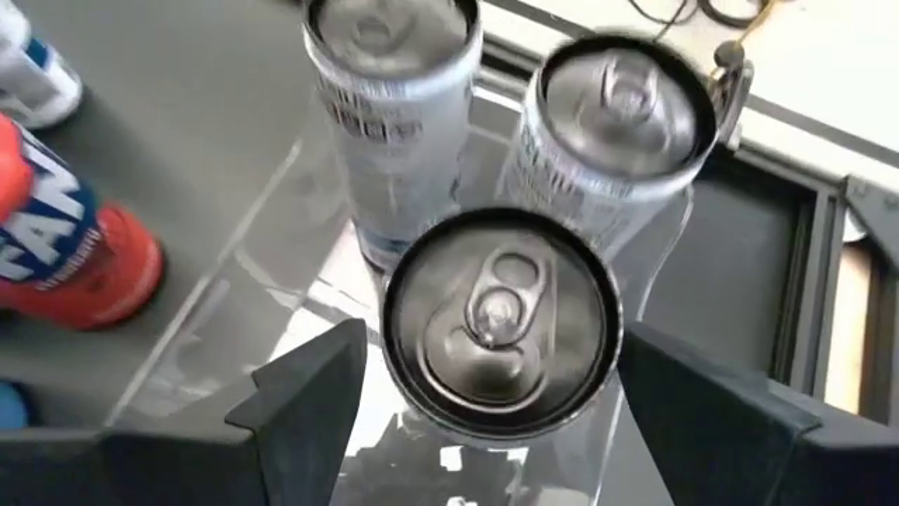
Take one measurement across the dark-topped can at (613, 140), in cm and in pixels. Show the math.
Physical size ≈ 5.4 cm
Edge pixels: (527, 93), (690, 183)
Apparent size = √((690 - 527)² + (183 - 93)²) = 186 px
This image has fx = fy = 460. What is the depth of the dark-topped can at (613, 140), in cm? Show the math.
Distance = focal length × physical size / apparent size = 460 × 5.4 / 186 = 13.4 cm
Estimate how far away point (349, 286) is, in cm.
27.4
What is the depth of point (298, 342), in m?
0.258
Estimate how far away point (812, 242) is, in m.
0.292
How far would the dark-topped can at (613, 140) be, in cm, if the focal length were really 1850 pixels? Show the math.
Distance = focal length × physical size / apparent size = 1850 × 5.4 / 186 = 53.7 cm
